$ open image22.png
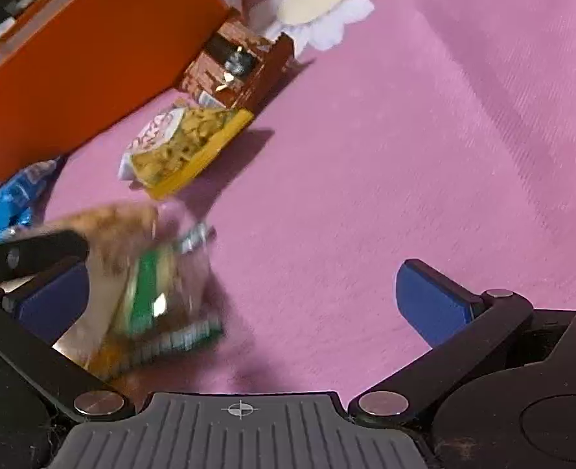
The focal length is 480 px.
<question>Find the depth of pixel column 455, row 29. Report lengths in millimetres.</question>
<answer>~222 mm</answer>
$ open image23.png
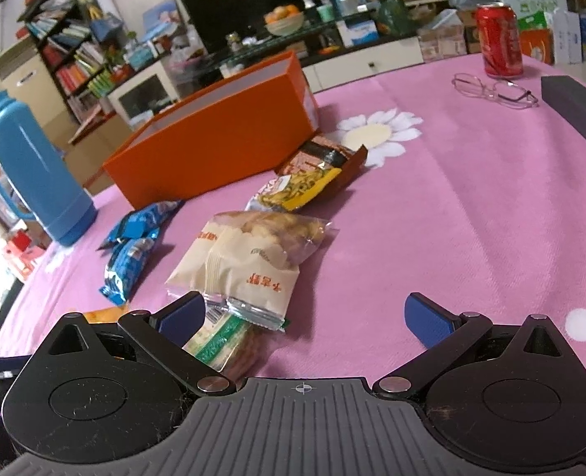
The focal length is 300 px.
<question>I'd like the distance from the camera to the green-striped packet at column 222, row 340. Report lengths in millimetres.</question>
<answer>~182 mm</answer>
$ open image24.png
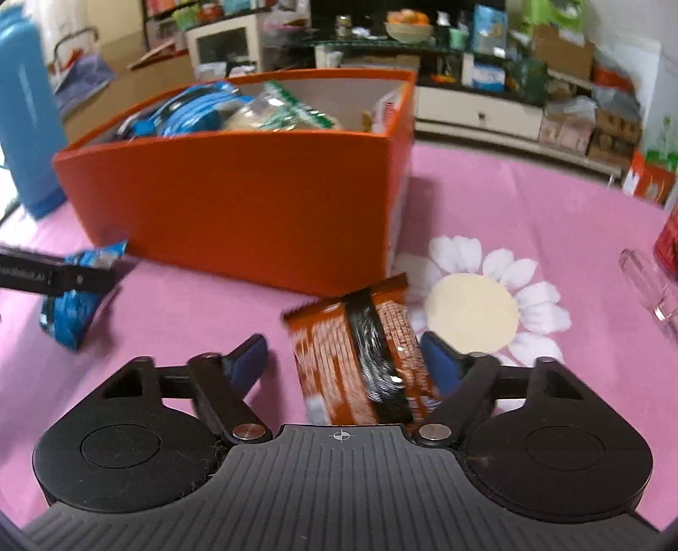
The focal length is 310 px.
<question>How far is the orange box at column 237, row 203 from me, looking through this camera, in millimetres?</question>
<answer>~148 mm</answer>
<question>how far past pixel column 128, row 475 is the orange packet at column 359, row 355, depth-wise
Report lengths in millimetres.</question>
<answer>~98 mm</answer>
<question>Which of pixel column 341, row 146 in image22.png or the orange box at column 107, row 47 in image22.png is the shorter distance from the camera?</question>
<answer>Pixel column 341, row 146 in image22.png</answer>
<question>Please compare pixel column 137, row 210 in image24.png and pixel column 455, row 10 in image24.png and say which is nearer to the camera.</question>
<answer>Pixel column 137, row 210 in image24.png</answer>
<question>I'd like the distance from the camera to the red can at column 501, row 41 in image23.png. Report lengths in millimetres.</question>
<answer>~286 mm</answer>
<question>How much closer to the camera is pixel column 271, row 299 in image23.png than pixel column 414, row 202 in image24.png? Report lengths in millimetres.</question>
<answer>84 mm</answer>
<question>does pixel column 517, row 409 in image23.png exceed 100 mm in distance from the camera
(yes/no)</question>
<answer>No</answer>
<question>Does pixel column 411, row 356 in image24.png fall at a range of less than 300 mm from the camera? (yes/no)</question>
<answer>Yes</answer>
